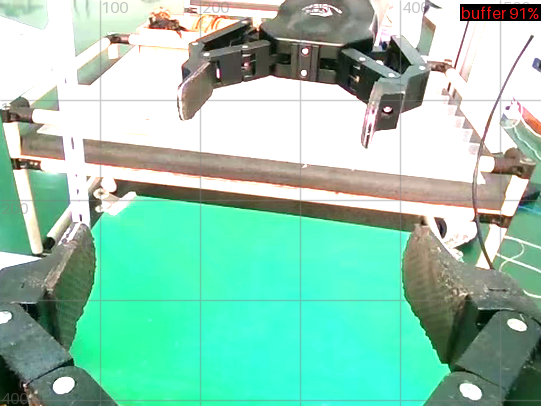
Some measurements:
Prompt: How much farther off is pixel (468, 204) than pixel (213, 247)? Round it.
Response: 0.27 m

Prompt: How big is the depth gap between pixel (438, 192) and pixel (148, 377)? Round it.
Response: 0.48 m

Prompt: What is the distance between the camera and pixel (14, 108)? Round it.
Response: 1.00 m

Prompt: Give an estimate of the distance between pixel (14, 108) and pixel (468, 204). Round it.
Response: 0.96 m

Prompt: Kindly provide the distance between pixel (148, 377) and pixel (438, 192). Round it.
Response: 0.71 m

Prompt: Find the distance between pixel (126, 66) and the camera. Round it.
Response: 1.37 m

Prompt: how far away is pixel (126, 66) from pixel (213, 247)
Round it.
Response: 0.85 m

